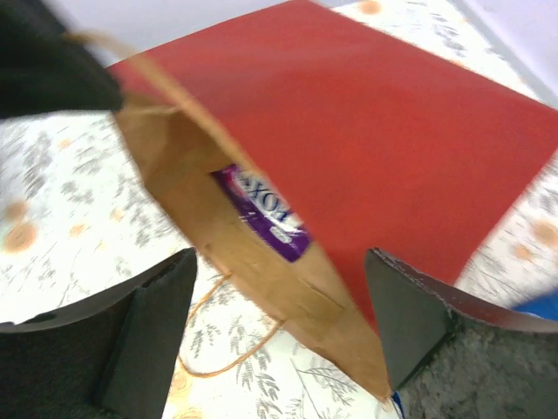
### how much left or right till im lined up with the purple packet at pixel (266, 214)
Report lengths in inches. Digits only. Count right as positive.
-0.7

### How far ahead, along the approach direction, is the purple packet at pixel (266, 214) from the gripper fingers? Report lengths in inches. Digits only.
6.2

